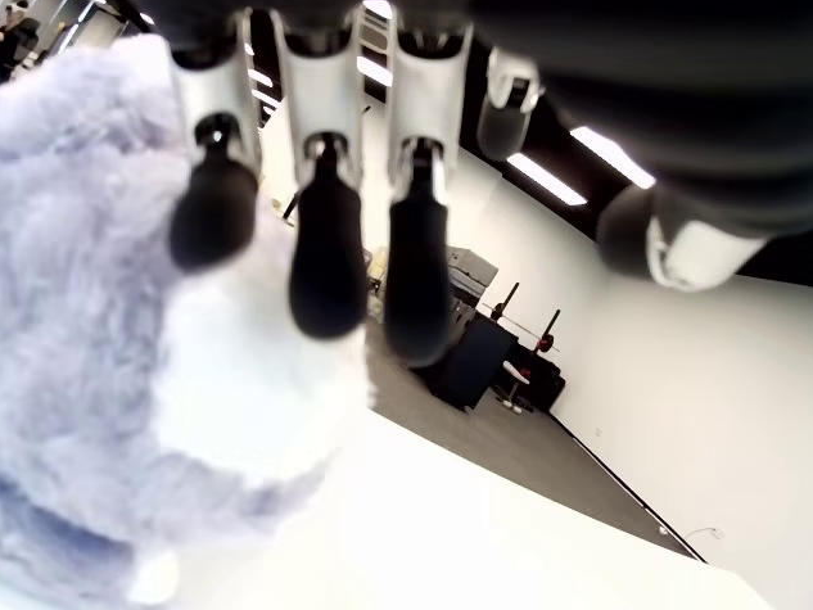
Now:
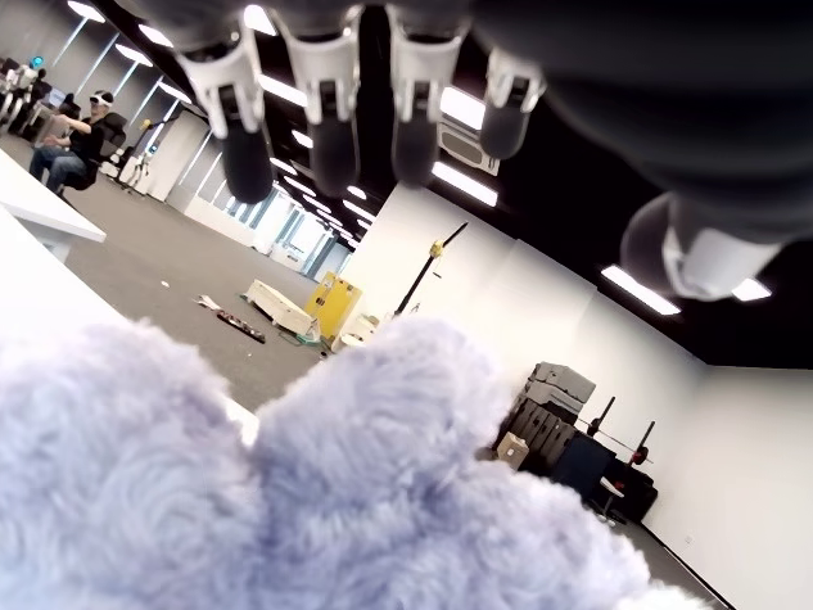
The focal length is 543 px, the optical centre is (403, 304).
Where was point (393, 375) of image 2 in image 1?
[80, 73]
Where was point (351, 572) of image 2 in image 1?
out of view
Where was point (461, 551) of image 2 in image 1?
[77, 182]
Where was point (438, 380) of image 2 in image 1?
[115, 76]
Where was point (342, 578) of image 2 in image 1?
out of view
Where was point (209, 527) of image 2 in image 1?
out of view
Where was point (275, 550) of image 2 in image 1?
out of view
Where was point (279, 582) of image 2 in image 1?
out of view
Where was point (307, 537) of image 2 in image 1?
out of view
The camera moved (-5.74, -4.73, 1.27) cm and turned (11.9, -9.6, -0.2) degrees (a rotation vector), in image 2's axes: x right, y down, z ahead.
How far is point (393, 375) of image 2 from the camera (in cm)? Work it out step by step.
In image 1: (80, 73)
Lens distortion: too large to triangulate
Depth ≈ 10.8 cm
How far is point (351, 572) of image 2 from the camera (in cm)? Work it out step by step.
In image 1: out of view, so can't triangulate
Depth ≈ 7.7 cm
